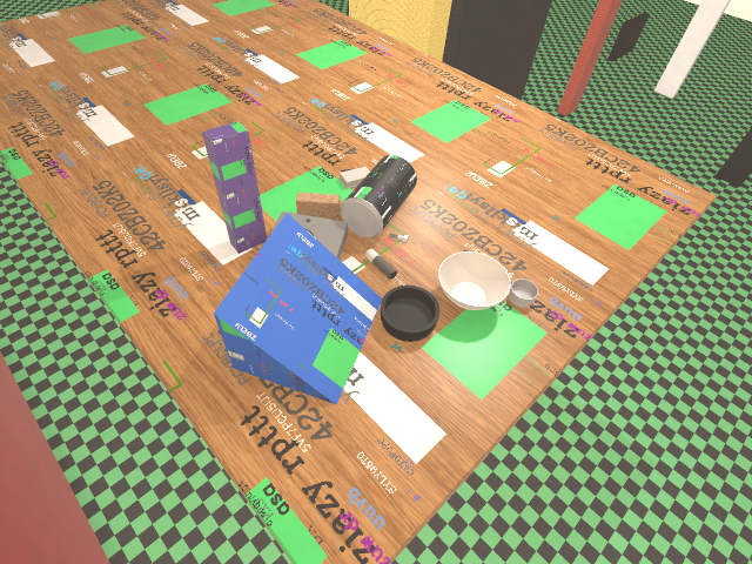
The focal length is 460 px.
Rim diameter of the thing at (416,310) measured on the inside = 62 millimeters
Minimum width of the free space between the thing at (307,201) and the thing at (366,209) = 6 millimeters
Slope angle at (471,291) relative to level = 0°
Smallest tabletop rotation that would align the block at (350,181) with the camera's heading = 59°
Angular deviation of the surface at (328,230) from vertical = 90°
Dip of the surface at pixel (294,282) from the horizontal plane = 40°
